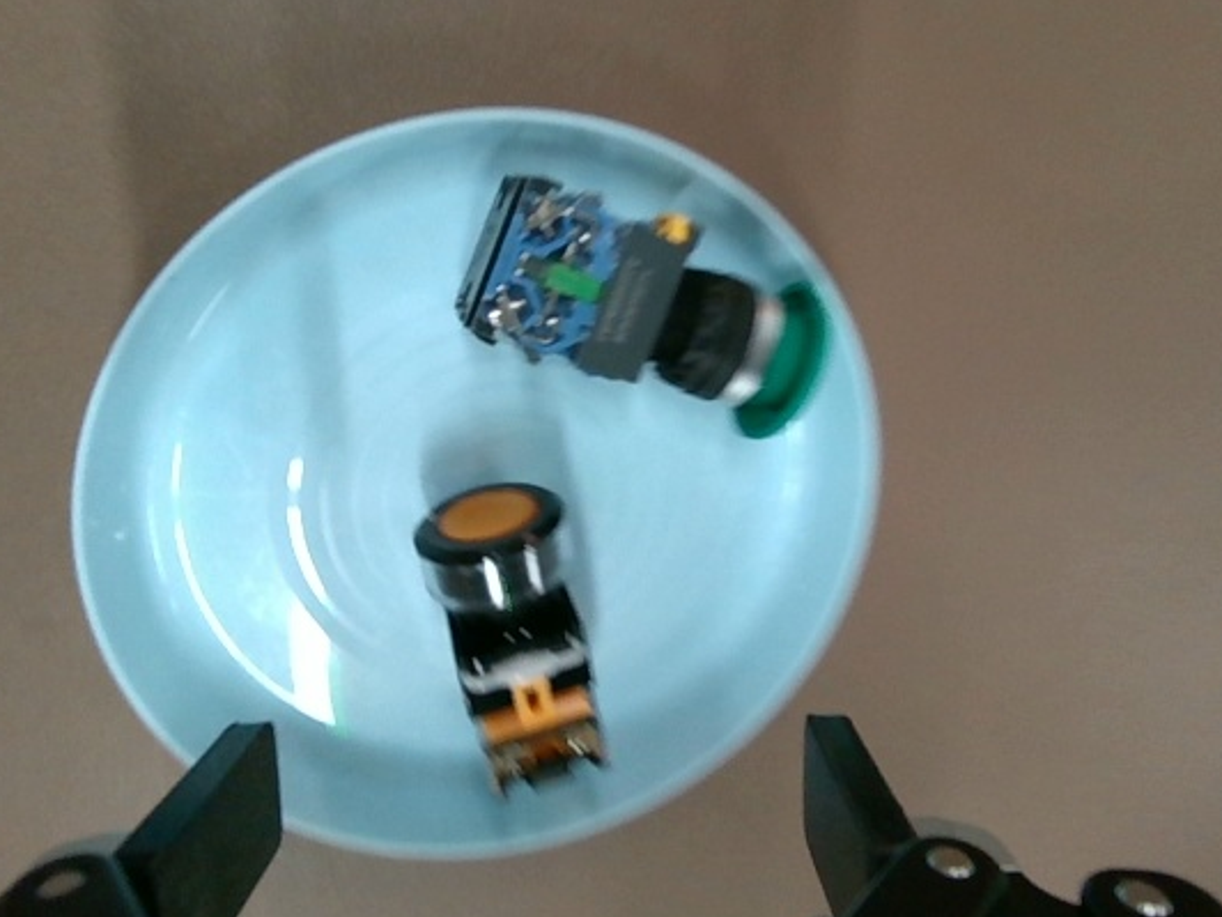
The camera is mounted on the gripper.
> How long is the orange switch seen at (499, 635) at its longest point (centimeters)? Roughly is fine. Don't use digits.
seven centimetres
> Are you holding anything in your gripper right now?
No, my gripper's jaws are open with nothing held between them.
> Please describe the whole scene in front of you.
A glossy light blue plate sits on a plain brown surface. Two push-button switches lie on it, one with a green cap and blue contact blocks, the other with an orange button and orange parts at its base. Two dark gripper jaws show at the bottom of the view.
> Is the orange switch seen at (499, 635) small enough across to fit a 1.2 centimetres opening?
no
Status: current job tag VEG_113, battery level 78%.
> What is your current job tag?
VEG_113
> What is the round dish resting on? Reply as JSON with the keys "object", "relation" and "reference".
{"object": "dish", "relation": "on", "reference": "brown surface"}
